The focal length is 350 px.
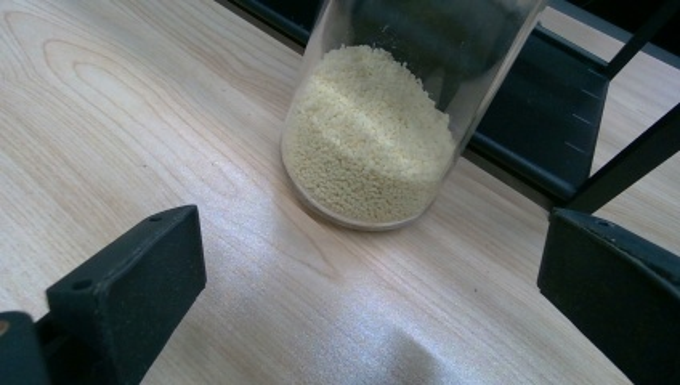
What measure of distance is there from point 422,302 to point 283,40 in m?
0.222

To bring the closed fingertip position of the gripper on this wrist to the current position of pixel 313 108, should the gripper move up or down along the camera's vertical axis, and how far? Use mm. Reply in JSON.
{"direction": "up", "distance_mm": 43}

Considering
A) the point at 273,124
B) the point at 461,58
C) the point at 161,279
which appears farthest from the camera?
the point at 273,124

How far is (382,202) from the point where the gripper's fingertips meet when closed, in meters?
0.045

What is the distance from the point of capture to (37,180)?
0.525 ft

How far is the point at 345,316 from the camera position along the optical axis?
0.502ft

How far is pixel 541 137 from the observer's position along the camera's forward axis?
0.797ft

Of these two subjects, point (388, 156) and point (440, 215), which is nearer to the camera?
point (388, 156)

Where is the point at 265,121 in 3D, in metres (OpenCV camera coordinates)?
(-0.046, -0.044, 0.217)

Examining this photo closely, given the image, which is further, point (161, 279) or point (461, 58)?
point (461, 58)

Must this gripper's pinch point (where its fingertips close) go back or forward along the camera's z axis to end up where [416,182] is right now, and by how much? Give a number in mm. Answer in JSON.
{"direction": "forward", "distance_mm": 39}

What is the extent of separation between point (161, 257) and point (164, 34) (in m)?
0.237

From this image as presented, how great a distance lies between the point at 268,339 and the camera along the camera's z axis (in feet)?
0.463

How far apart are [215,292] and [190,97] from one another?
0.421 feet

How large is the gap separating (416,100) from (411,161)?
0.025 metres

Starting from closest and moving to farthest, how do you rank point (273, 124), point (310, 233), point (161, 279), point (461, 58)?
point (161, 279) → point (461, 58) → point (310, 233) → point (273, 124)

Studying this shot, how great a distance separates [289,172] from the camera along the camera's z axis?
6.88 inches

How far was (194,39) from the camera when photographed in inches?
10.00

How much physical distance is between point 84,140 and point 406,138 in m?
0.163

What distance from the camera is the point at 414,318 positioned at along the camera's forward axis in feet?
0.524

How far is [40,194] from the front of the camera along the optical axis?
156 millimetres

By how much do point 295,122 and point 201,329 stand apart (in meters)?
0.096

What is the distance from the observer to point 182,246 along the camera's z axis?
80 mm

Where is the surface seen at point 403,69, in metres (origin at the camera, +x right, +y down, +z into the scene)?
(0.024, -0.046, 0.131)

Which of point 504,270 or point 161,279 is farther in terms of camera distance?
point 504,270

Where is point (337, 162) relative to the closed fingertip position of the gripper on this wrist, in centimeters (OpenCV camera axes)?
(-1.0, -1.9, 3.8)

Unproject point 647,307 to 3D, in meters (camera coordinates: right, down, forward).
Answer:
(0.058, 0.022, 0.065)
